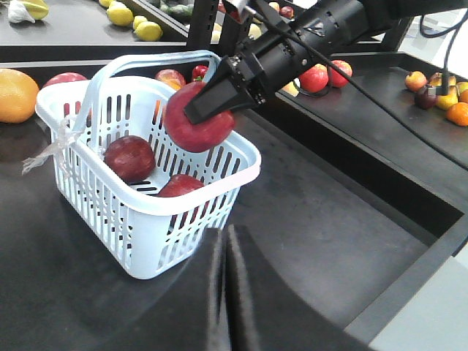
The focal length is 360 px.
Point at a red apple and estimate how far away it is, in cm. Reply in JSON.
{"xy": [195, 138], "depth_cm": 40.9}
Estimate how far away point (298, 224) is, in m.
0.614
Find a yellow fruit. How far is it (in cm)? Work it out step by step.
Pixel: (18, 88)
Opposite edges: (19, 71), (19, 122)
Size in pixels = 122 - 71 = 51 px
True size ~ 8.8 cm
Distance from the camera = focal length * true size / size in pixels = 360 * 8.8 / 51 = 62.1 cm
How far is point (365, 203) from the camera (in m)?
0.712
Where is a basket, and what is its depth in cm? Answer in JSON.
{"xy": [150, 232], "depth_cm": 38.7}
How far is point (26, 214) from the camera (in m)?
0.490
